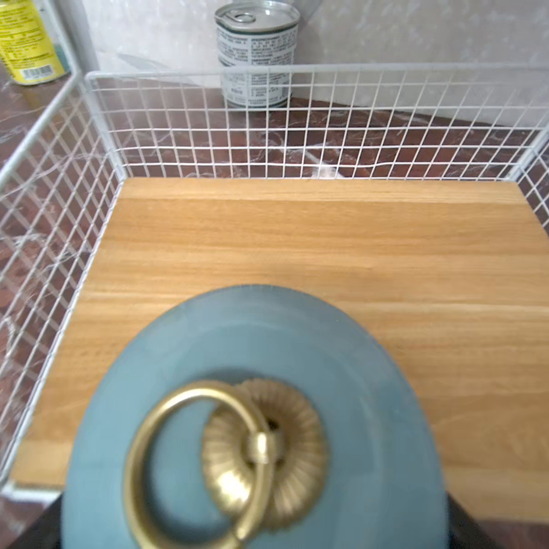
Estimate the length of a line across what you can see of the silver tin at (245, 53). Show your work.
Physical size ≈ 7.0 cm
Edges: (217, 53), (295, 53)
Size in the image = 295 - 217 = 78 px
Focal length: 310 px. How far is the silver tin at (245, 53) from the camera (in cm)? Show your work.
Distance = focal length * physical size / size in the image = 310 * 7.0 / 78 = 27.8 cm
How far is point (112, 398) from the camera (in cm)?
6.4
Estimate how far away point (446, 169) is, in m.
0.253
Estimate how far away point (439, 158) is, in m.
0.261
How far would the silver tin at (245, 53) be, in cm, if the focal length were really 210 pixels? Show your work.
Distance = focal length * physical size / size in the image = 210 * 7.0 / 78 = 18.8 cm
